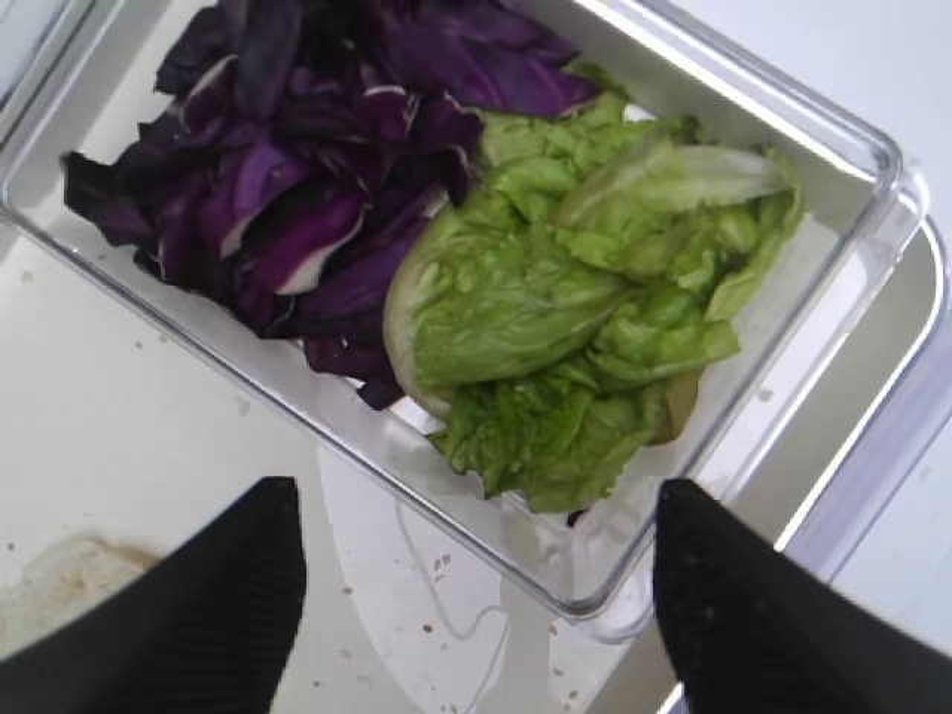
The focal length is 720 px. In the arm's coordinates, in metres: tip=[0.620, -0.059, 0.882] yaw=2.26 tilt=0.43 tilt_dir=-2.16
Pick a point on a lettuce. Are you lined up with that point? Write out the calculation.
Lettuce: pixel (573, 307)
Where the gripper would land: (513, 464)
Gap right in the picture ≈ 0.016 m
Gap up in the picture ≈ 0.044 m
Picture right, in the arm's axes = (cos(yaw), sin(yaw)) = (cos(2.26), sin(2.26)) = (-0.636, 0.772)
Picture up, in the arm's axes = (-sin(yaw), cos(yaw)) = (-0.772, -0.636)
Move = gap right · picture right + gap up · picture up = 0.016 · (-0.636, 0.772) + 0.044 · (-0.772, -0.636) = (-0.044, -0.016) m
Goal = tip + move = (0.620, -0.059) + (-0.044, -0.016) = (0.576, -0.075) m
Length of the move = √((-0.044)² + (-0.016)²) = 0.047 m
Lined up (within 0.02 m)? 0.047 ≥ 0.02, so no
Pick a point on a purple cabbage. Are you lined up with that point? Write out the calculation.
Purple cabbage: pixel (298, 165)
Where the gripper would land: (513, 464)
Gap right in the picture ≈ -0.063 m
Gap up in the picture ≈ 0.084 m
Picture right, in the arm's axes = (cos(yaw), sin(yaw)) = (cos(2.26), sin(2.26)) = (-0.636, 0.772)
Picture up, in the arm's axes = (-sin(yaw), cos(yaw)) = (-0.772, -0.636)
Move = gap right · picture right + gap up · picture up = -0.063 · (-0.636, 0.772) + 0.084 · (-0.772, -0.636) = (-0.025, -0.102) m
Goal = tip + move = (0.620, -0.059) + (-0.025, -0.102) = (0.595, -0.161) m
Length of the move = √((-0.025)² + (-0.102)²) = 0.105 m
Lined up (within 0.02 m)? 0.105 ≥ 0.02, so no
